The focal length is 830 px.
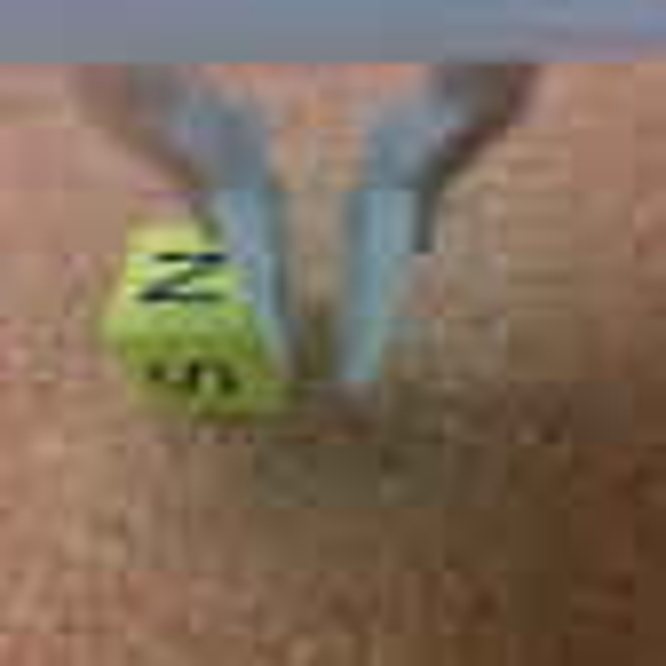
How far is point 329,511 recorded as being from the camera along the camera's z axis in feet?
0.623

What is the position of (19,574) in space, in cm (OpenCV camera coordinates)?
(-7.3, 5.5, 19.1)

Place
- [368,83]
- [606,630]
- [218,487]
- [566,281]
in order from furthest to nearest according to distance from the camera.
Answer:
[368,83], [566,281], [218,487], [606,630]

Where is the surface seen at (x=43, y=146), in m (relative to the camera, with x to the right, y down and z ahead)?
(-0.099, -0.062, 0.279)

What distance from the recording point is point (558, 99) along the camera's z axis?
0.856 feet

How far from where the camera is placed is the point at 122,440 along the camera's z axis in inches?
8.20

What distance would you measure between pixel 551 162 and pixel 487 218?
2.8 cm

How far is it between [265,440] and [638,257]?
0.356 feet

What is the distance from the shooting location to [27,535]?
19.7cm

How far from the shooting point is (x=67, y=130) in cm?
28.3

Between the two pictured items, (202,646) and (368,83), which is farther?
(368,83)

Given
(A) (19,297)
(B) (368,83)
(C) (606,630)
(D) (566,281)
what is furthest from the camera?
(B) (368,83)

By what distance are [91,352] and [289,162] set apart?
8.5 cm

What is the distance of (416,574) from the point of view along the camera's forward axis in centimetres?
17.9

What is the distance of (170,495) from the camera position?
0.198 m

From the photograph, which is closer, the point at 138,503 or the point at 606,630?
the point at 606,630

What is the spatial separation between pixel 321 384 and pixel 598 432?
6.7 cm

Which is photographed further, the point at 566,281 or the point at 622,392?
the point at 566,281

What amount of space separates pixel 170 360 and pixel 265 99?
0.123 meters

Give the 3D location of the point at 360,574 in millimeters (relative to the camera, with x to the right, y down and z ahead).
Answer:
(4, 52, 180)

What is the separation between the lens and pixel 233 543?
18.8 centimetres

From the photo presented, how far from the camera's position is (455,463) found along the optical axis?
0.632 feet

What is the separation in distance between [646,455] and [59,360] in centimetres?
15.0
